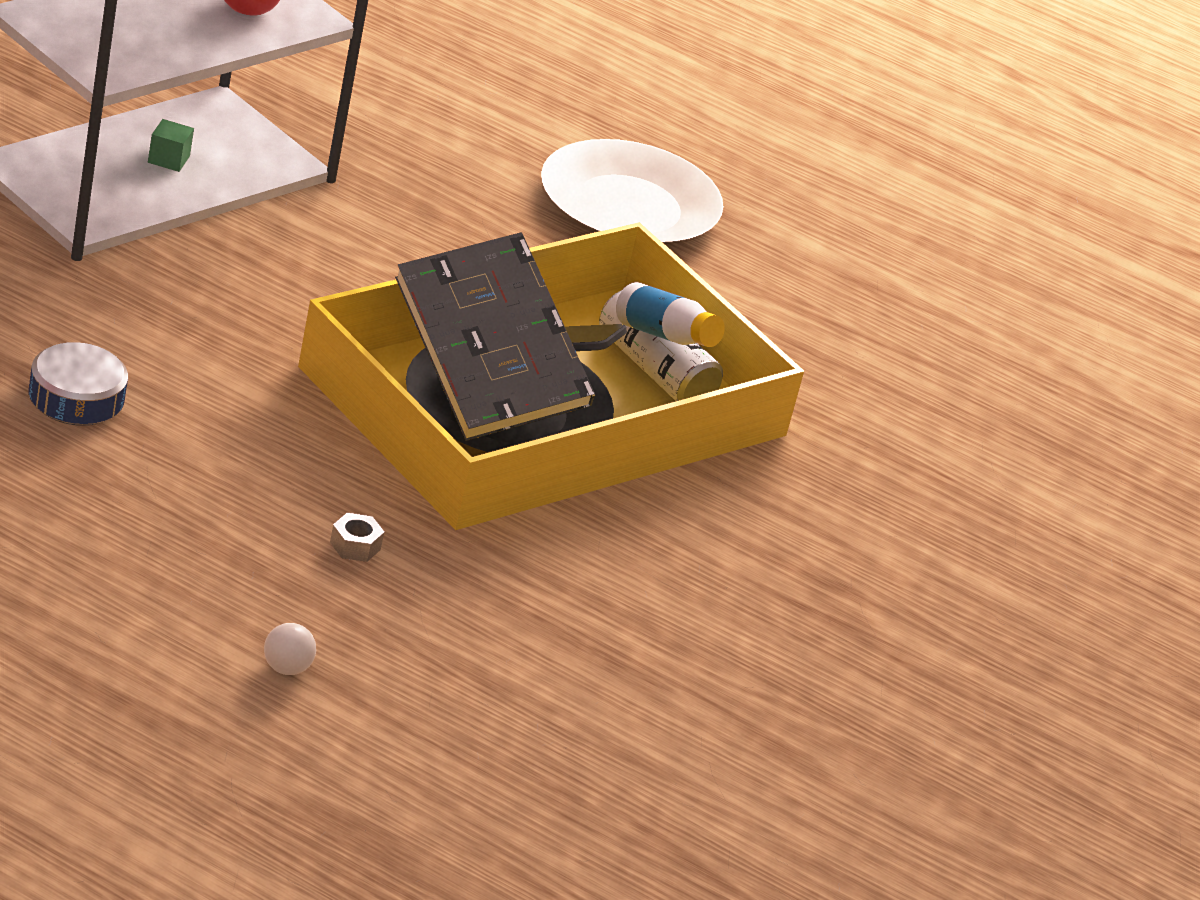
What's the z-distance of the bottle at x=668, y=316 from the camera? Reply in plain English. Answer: Measured from the camera, the bottle at x=668, y=316 is 3.38 meters away.
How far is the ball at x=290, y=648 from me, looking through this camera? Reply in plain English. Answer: The distance between the lens and the ball at x=290, y=648 is 3.01 meters.
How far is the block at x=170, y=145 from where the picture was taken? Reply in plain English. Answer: The estimated depth of the block at x=170, y=145 from the camera is 3.58 meters.
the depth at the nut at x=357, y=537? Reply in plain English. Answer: The nut at x=357, y=537 has a depth from the camera of 3.17 meters.
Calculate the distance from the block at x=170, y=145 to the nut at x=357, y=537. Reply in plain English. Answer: The distance of the block at x=170, y=145 from the nut at x=357, y=537 is about 0.59 meters.
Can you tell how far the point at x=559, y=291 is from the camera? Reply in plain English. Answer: The distance from the camera to the point at x=559, y=291 is 3.54 meters.
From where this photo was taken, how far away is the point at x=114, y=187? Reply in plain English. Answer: Looking through the camera, the point at x=114, y=187 is about 3.55 meters away.
